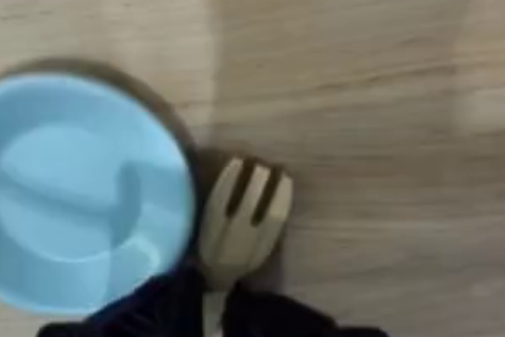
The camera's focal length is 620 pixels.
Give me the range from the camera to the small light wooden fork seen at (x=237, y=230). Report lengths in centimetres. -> 18.2
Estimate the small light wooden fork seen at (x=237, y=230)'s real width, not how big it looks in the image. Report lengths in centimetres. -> 2.3
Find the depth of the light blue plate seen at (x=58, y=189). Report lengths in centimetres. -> 19.1
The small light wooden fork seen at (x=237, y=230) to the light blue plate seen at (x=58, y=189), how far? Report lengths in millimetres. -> 56
